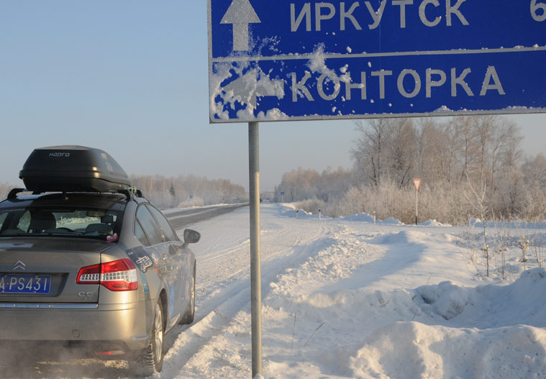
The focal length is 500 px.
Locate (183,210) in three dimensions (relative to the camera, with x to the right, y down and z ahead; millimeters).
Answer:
(-8963, 2073, 49865)

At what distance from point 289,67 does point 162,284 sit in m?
2.35

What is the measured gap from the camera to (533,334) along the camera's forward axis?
14.9ft

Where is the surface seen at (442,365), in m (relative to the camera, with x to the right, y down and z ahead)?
(1.55, 1.62, 4.57)

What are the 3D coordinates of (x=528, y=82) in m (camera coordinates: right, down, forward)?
(2.02, -0.85, 3.87)

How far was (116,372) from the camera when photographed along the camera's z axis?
4.71 m

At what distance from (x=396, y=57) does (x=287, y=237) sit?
642 inches

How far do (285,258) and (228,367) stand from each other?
8670mm

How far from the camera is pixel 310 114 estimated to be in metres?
4.13

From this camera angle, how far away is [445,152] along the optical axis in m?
52.2

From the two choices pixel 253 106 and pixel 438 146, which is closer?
pixel 253 106

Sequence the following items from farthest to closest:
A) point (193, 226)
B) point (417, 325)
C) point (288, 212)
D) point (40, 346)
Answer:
point (288, 212), point (193, 226), point (417, 325), point (40, 346)

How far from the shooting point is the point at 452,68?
3986 mm

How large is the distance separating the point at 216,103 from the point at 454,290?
182 inches

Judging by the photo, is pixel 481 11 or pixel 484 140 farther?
pixel 484 140

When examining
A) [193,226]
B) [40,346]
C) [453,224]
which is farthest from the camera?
[453,224]

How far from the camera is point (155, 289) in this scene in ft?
14.9

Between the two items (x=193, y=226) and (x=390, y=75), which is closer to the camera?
(x=390, y=75)

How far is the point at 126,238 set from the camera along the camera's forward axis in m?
4.48

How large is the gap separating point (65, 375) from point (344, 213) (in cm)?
3517

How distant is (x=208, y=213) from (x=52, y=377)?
123ft

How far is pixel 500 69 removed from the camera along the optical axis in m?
3.92

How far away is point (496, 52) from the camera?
12.9 feet
